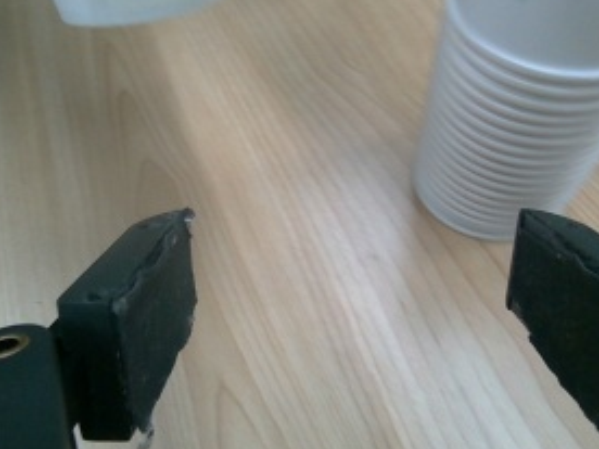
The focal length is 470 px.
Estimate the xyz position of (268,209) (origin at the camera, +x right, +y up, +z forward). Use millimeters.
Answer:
(-15, 7, 228)

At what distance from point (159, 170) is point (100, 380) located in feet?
0.623

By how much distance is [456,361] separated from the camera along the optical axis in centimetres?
18.4

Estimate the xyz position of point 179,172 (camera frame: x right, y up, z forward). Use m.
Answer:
(-0.062, 0.027, 0.245)

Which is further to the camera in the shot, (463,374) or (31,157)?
(31,157)

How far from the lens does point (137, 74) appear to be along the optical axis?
28.7 cm

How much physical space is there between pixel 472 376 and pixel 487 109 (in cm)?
10.0

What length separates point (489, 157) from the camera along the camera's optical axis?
0.167m

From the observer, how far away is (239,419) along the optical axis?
0.180 metres

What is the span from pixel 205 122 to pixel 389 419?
0.177m

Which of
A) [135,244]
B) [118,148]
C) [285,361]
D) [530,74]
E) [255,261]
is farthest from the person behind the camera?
[118,148]

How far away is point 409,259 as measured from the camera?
0.682ft

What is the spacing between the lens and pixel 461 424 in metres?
0.172

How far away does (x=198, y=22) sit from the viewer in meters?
0.309

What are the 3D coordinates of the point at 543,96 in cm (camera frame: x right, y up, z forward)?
(7.3, 3.8, 13.7)

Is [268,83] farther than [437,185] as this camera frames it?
Yes

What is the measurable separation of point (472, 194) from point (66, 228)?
0.621ft

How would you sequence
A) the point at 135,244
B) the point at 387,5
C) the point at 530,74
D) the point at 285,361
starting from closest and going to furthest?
the point at 135,244 → the point at 530,74 → the point at 285,361 → the point at 387,5

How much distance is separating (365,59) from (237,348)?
0.182 metres

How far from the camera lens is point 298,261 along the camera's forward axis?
213 mm

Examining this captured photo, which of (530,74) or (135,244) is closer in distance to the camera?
(135,244)

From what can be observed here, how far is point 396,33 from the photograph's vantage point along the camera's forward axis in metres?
0.288

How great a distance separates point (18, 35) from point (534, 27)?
327 millimetres
